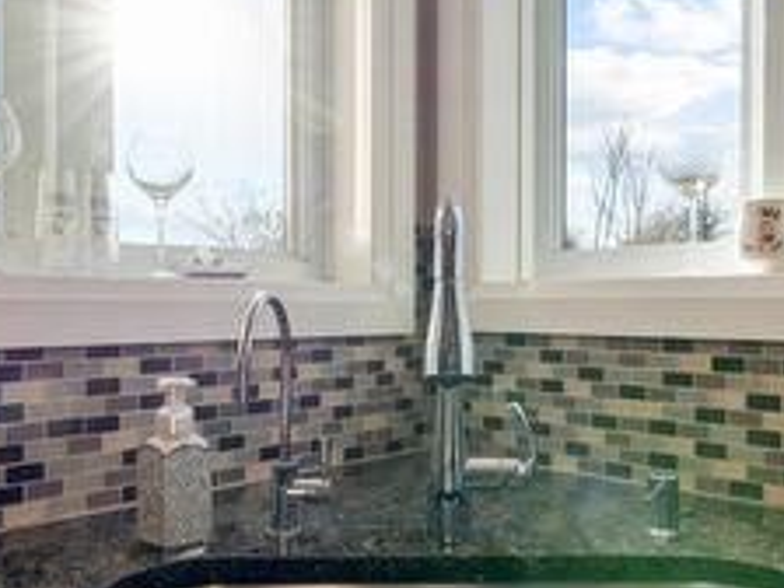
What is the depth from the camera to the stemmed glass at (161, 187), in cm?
136.2
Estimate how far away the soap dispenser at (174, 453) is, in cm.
100.3
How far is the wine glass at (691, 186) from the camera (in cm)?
145.3
